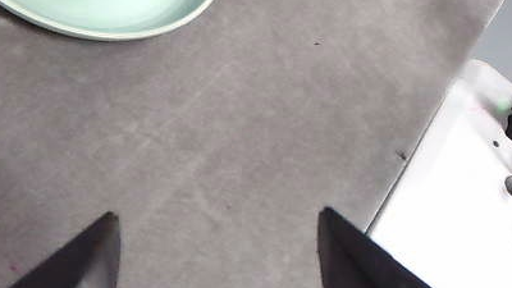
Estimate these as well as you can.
The shallow sage-green plate @ 144,4 would fall on which page of a book spread, right or left, if the image is printed mirrored? Return JSON.
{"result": "right"}
To push the shallow sage-green plate @ 144,4 off the nearer of the photo's left and right edges, which side of it do I poke, left or right? Return JSON.
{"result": "right"}
